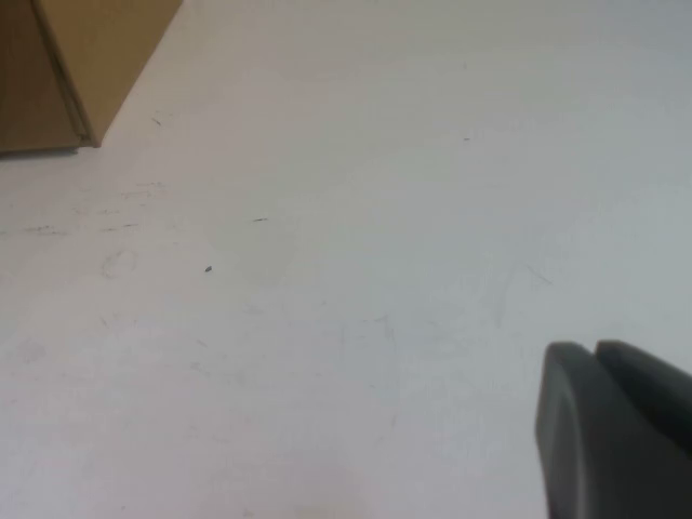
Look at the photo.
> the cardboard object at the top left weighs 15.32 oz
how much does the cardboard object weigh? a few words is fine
15.32 oz
> How much distance separates the camera from the surface at (309, 23), in cm?
62.6 cm
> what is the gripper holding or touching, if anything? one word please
nothing
> i need the depth for the box at (76, 65)
Measure in cm.
44.9 cm
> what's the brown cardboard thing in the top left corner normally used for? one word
storage
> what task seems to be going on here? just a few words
not clear from this photo
> Depth to the surface at (151, 325), please. Measure in cm.
33.2 cm
> The surface at (652, 40) — depth, in cm?
52.3 cm
